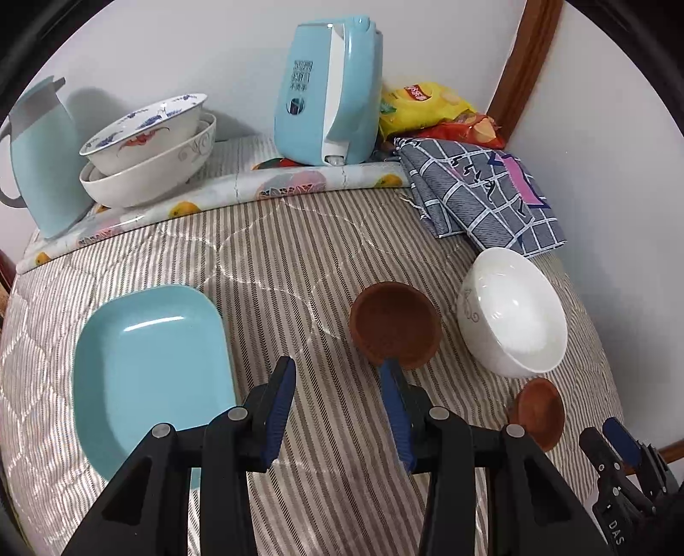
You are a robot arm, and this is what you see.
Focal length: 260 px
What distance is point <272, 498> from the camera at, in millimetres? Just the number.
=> 141
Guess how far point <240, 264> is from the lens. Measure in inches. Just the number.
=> 9.2
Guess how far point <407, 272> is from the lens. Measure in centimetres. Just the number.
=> 25.5
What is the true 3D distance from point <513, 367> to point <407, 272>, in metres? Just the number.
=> 0.137
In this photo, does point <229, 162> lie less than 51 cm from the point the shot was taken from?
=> Yes.
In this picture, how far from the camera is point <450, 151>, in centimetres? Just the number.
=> 28.3
